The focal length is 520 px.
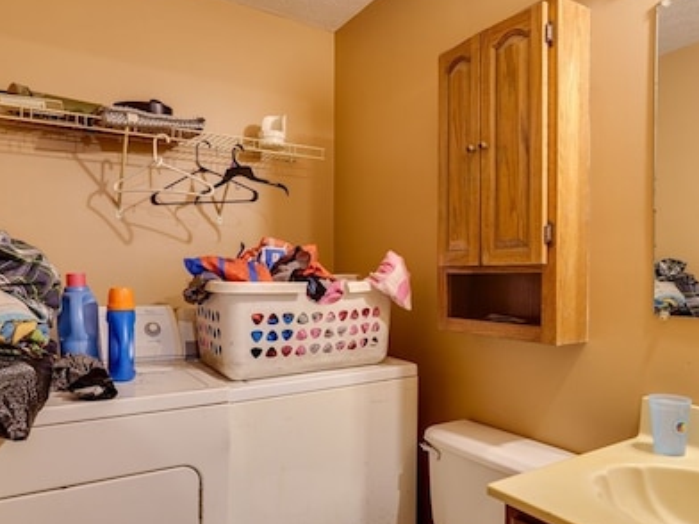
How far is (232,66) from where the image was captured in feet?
7.49

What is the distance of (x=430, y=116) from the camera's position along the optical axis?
196 centimetres

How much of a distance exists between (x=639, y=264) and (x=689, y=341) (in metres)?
0.21

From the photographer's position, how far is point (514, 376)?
1.62 meters

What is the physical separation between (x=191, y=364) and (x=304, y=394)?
0.48 meters

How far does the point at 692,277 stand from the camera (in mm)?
1188

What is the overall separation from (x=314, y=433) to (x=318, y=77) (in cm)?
168

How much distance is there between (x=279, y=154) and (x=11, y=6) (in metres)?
1.07

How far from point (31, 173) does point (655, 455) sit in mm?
2119

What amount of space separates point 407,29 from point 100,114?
120cm

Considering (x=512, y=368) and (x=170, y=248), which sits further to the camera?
(x=170, y=248)

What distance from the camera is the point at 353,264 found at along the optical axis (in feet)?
7.88

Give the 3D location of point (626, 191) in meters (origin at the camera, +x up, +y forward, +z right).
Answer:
(0.18, 1.32, 0.71)

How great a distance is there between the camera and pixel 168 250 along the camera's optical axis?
214 centimetres

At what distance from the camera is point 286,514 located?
1.58 metres

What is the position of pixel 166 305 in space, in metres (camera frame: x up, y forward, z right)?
(-0.17, 1.98, -0.69)

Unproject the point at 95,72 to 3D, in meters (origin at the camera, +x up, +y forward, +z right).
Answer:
(0.72, 2.01, -0.96)

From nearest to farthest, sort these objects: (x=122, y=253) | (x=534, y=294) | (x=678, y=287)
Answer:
(x=678, y=287) → (x=534, y=294) → (x=122, y=253)

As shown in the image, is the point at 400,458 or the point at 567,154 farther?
the point at 400,458

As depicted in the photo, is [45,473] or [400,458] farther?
[400,458]

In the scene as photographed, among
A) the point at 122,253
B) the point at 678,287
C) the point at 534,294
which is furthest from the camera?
the point at 122,253

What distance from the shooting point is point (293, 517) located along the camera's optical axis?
1590 mm

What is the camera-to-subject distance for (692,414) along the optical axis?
1160mm
